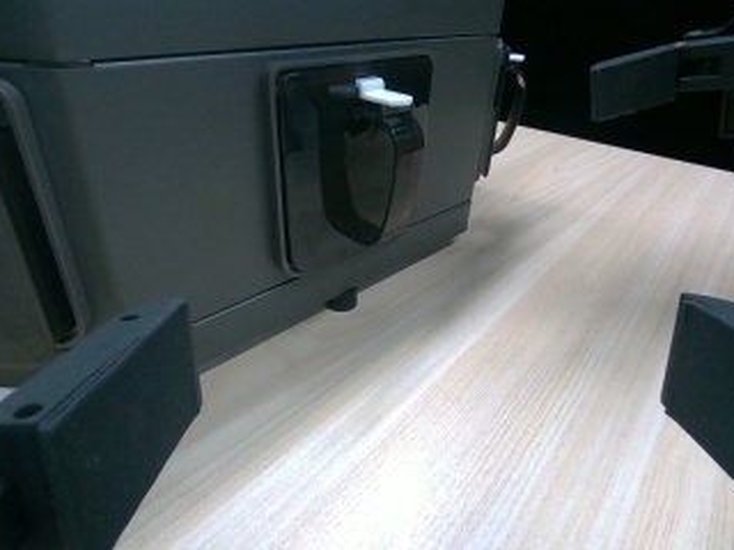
camera-to-spot at pixel (241, 76) distance: 0.143 m
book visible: 0
